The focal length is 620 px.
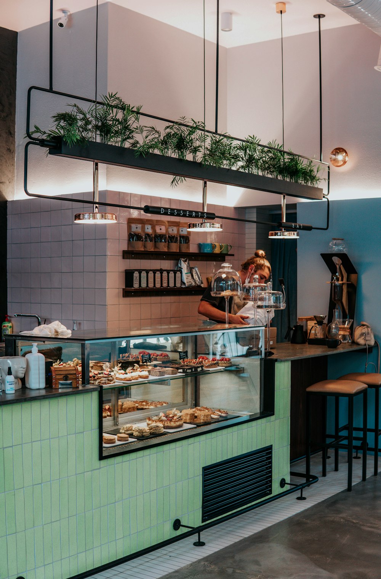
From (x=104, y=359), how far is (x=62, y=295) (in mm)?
2994

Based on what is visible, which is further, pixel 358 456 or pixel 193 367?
pixel 358 456

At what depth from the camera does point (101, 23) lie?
607 cm

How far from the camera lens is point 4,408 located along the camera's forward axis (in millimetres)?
2842

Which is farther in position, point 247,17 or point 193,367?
point 247,17

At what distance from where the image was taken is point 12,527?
2.86 meters

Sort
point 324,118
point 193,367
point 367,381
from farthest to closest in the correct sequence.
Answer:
point 324,118, point 367,381, point 193,367

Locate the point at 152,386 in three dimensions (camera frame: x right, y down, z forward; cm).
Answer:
(-23, 61, 388)

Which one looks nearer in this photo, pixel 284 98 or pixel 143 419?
pixel 143 419

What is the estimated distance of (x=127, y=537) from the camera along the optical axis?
3441 mm

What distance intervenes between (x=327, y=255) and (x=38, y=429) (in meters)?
4.02

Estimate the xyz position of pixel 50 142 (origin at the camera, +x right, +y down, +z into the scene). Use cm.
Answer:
(-77, -81, 342)

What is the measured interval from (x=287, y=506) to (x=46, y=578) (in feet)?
6.65

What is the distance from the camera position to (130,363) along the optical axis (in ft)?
12.0

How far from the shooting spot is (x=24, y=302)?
670cm

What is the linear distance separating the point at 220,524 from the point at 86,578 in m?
1.13

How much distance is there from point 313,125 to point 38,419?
482 centimetres

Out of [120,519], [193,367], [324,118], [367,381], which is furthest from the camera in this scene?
[324,118]

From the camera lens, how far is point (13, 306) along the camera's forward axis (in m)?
6.83

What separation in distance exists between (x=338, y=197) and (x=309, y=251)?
25.4 inches

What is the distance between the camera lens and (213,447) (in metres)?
4.06

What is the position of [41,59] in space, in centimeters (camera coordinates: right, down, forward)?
(-160, -247, 665)

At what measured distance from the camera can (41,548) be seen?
299cm
